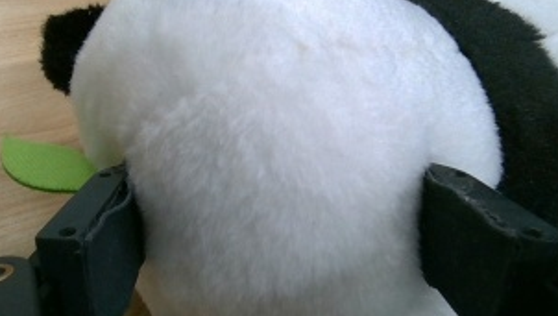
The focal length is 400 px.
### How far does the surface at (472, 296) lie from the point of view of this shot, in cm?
7.6 centimetres

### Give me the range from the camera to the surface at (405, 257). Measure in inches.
3.5 inches

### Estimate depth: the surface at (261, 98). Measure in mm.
82 millimetres

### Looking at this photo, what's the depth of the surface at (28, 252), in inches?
4.8 inches

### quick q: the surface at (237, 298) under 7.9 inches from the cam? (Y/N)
Y

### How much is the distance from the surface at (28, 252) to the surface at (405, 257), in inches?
4.5 inches

